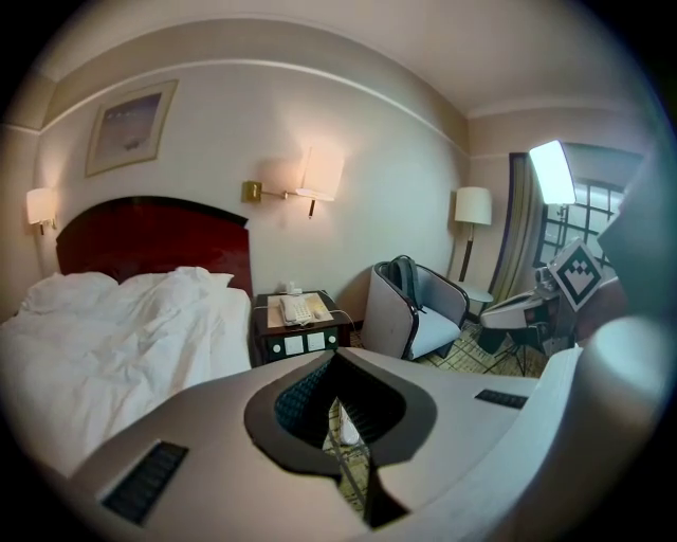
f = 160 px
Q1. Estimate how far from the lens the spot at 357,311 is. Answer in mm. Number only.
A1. 1505

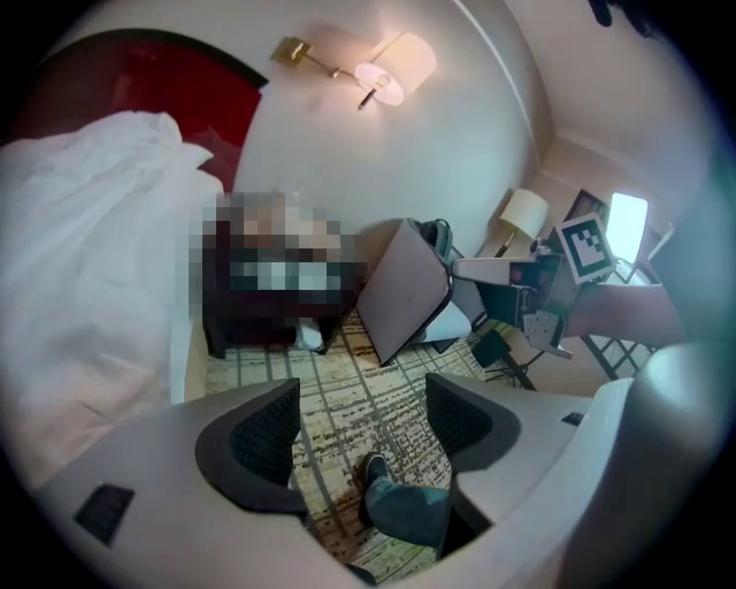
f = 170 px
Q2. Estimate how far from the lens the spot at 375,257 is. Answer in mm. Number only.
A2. 1273

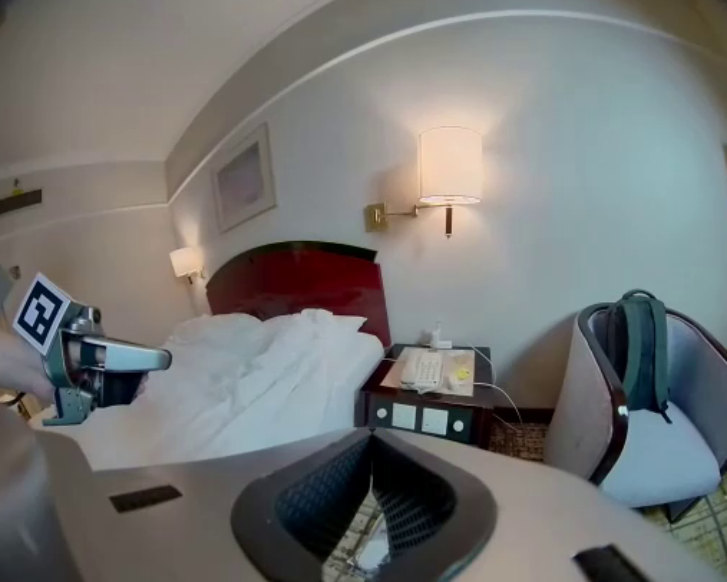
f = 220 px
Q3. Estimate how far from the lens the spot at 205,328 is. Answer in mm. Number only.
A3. 1392

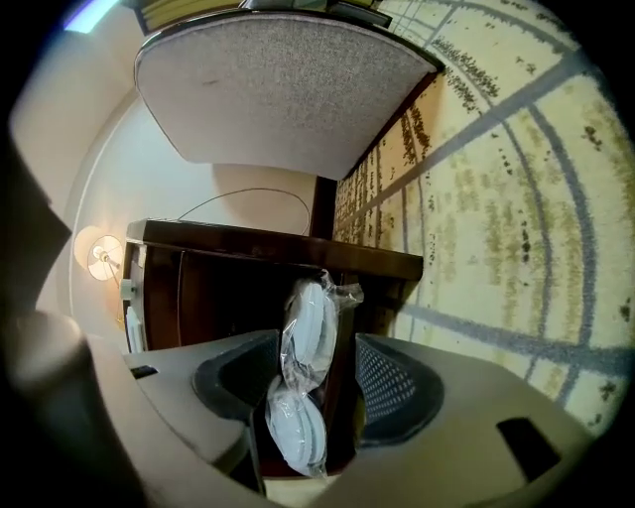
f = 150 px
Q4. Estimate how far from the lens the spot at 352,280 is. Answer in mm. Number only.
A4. 173

